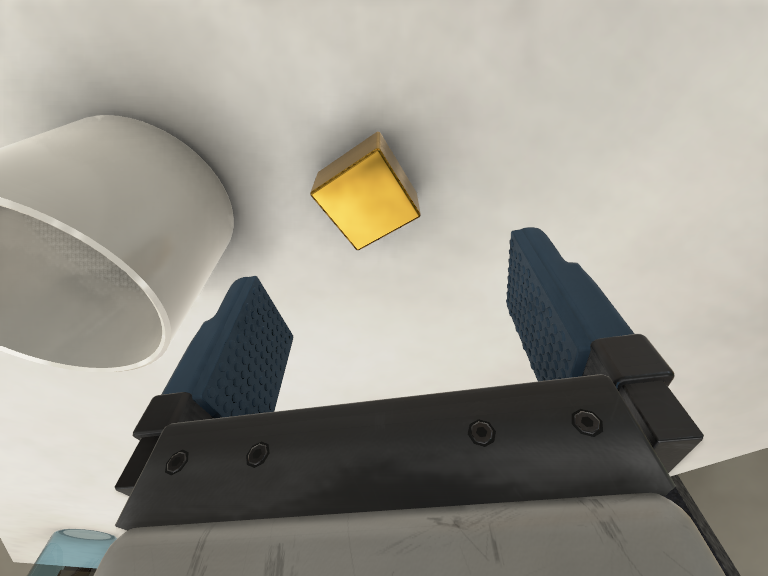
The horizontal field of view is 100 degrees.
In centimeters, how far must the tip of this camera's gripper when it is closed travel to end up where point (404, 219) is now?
7.8

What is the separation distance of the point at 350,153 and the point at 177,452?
0.557 ft

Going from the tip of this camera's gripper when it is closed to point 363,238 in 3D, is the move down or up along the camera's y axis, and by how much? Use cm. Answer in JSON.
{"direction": "up", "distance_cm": 3.2}

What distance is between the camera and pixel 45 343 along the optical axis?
0.178 metres

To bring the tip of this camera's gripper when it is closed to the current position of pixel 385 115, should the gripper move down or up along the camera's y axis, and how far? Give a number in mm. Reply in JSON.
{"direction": "up", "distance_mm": 100}

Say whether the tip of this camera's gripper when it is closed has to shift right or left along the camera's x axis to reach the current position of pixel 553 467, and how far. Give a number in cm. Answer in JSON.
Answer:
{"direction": "right", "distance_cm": 2.6}

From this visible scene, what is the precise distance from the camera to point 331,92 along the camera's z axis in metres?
0.179

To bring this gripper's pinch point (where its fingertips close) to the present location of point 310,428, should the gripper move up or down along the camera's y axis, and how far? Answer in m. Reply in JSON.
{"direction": "down", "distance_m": 0.027}

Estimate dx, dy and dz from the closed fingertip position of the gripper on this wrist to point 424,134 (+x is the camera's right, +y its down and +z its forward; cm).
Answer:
(2.3, -9.3, 6.2)

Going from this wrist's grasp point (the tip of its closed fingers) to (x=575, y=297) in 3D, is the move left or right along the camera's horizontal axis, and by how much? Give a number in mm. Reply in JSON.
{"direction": "right", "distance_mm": 48}

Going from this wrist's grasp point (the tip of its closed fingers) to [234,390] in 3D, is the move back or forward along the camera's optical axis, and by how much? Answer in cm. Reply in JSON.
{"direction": "back", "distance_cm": 3.0}

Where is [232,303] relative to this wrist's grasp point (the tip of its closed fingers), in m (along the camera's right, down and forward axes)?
(-0.054, 0.004, -0.018)

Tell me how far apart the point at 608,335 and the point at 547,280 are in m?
0.022

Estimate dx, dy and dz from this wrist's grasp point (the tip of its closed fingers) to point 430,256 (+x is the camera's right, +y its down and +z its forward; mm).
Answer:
(35, -26, 122)

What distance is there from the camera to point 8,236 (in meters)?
0.177

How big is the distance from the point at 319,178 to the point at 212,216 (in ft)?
0.223

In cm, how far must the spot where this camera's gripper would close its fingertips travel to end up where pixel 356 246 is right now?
8.4

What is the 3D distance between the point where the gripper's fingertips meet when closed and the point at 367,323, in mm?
177

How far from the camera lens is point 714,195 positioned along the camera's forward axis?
221 millimetres

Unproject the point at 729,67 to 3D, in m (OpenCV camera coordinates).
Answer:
(0.184, -0.117, 0.172)
